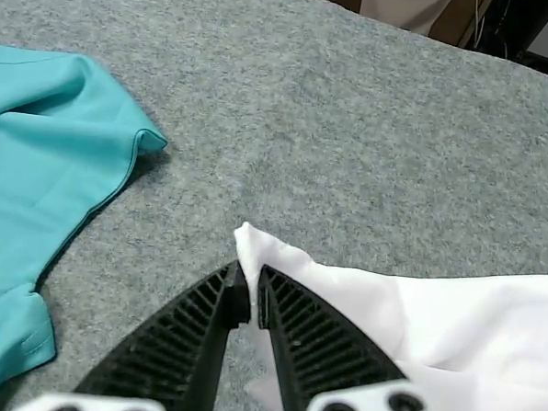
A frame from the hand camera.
In the real scene, the teal shirt at (39, 164) and the surface at (422, 260) are separated by 25.3 centimeters, point to point.
The camera sees the teal shirt at (39, 164) at a depth of 27.0 centimeters.
Relative to the camera, the surface at (422, 260) sits at a depth of 26.5 centimeters.
Between the surface at (14, 13) and the surface at (291, 200), the greater distance from the camera belongs to the surface at (14, 13).
The distance from the camera to the surface at (429, 345) comes out to 20.3 centimeters.
From the viewpoint of this photo, the surface at (111, 224) is 26.1 centimeters away.
The camera sees the surface at (211, 103) at a depth of 31.9 centimeters.
The surface at (39, 53) appears at a camera distance of 31.4 centimeters.
